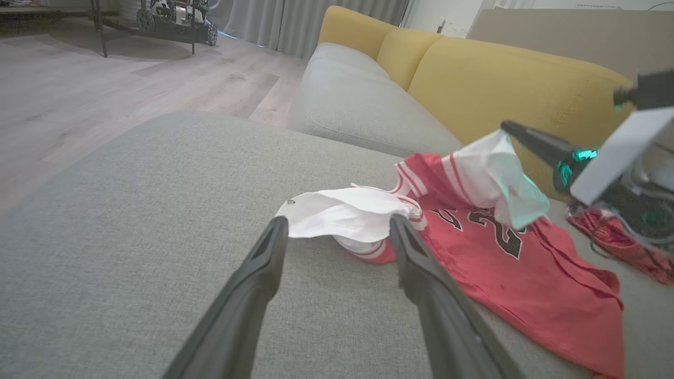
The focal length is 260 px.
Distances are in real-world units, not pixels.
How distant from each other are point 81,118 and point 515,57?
1.51m

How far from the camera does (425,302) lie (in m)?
0.07

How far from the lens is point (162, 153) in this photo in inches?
12.41

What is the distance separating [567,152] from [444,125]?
845mm

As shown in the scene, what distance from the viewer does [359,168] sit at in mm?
395

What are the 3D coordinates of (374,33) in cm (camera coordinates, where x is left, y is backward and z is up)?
(-36.1, -228.3, 137.3)

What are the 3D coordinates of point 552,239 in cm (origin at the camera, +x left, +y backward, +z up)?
(-29.7, -33.9, -7.3)

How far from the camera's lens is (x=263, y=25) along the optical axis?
288.7 cm

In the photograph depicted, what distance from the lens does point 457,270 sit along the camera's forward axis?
0.26 metres

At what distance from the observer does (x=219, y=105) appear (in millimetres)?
1305

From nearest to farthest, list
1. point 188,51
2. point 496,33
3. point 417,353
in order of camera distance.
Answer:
point 417,353
point 496,33
point 188,51

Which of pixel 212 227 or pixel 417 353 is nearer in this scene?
pixel 417 353

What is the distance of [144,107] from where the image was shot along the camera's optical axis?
3.537ft

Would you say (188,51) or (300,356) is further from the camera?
(188,51)

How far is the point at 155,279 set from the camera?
185mm

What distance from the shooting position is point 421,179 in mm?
309

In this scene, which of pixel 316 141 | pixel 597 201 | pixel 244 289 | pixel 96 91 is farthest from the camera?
pixel 96 91

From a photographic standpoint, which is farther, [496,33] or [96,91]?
[496,33]

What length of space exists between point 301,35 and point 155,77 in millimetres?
2050

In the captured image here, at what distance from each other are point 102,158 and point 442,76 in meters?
1.24

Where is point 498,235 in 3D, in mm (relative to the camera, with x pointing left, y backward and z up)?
(-206, -318, -62)

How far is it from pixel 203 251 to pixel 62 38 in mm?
2220

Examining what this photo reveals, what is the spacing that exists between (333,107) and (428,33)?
1.21 metres
